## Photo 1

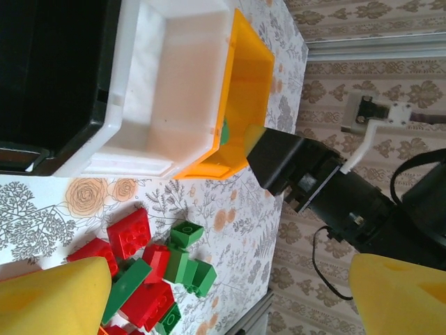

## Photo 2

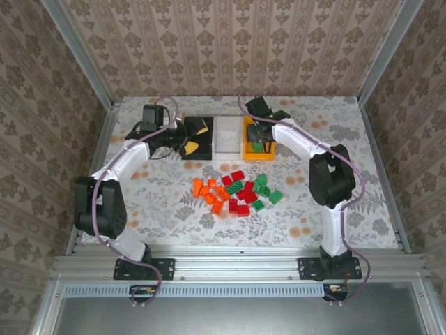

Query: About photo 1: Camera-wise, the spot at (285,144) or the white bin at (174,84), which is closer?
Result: The spot at (285,144).
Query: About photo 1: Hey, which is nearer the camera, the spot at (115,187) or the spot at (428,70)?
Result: The spot at (115,187).
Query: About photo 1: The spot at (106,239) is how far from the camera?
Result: Approx. 26.9cm.
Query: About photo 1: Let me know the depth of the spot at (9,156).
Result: Approx. 15.5cm.
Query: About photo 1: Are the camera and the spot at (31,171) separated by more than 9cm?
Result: Yes.
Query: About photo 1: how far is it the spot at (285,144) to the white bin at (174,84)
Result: Approx. 13.8cm.
